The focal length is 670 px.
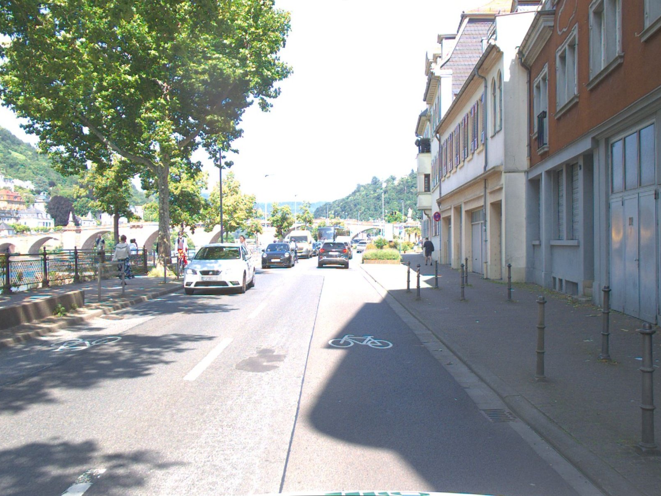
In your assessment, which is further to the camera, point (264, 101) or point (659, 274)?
point (264, 101)

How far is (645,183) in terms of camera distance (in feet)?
38.3

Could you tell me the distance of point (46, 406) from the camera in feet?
20.7

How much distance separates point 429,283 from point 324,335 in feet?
38.2

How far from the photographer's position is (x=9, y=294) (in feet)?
63.5

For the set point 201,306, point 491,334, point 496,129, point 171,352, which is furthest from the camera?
point 496,129

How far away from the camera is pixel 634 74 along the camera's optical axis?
11.7 meters

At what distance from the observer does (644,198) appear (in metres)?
11.7

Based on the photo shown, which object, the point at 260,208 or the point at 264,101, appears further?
the point at 260,208

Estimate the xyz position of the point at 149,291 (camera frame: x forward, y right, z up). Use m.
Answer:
(19.49, -5.25, -1.19)

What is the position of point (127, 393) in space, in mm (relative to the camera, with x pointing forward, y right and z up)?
(6744, -2037, -1391)

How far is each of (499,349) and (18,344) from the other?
714 cm

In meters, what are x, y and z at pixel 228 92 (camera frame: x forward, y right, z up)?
(27.09, -4.12, 6.01)

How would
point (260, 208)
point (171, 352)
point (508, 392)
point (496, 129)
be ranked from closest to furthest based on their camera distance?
point (508, 392)
point (171, 352)
point (496, 129)
point (260, 208)

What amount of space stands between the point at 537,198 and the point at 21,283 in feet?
54.6

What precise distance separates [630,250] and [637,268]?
21.2 inches

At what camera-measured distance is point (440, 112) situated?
134 ft

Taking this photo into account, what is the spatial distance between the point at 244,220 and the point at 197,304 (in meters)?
61.2

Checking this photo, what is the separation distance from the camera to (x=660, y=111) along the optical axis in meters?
10.8

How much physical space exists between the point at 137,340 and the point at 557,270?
12450 millimetres

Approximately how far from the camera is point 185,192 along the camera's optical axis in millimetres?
51886

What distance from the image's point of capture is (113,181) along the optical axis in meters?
38.1
